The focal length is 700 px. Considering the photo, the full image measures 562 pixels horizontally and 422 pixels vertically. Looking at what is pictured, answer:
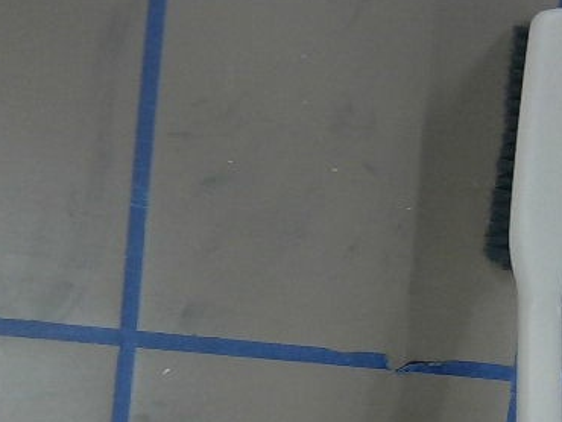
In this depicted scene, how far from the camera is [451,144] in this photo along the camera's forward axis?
1.356 feet

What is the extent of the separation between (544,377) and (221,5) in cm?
27.1

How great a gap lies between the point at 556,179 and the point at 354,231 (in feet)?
0.390

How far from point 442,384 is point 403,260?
0.081m

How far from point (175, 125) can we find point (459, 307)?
0.652 feet

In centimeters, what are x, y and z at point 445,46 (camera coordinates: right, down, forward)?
(9.7, -9.7, 41.2)

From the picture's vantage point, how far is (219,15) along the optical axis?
0.410m

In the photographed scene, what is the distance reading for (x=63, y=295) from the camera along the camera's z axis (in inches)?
16.30

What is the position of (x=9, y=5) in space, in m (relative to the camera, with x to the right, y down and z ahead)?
(-0.147, -0.112, 0.409)

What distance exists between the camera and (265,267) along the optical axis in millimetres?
415

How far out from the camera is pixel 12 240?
41.3cm

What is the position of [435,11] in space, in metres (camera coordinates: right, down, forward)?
(0.090, -0.117, 0.411)

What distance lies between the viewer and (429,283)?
1.364ft

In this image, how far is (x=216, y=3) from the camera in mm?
410

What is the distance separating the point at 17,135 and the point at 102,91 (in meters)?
0.053

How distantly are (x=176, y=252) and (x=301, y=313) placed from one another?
0.264ft

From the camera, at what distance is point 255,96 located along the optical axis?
0.412 meters

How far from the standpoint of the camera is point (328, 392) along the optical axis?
0.417 metres
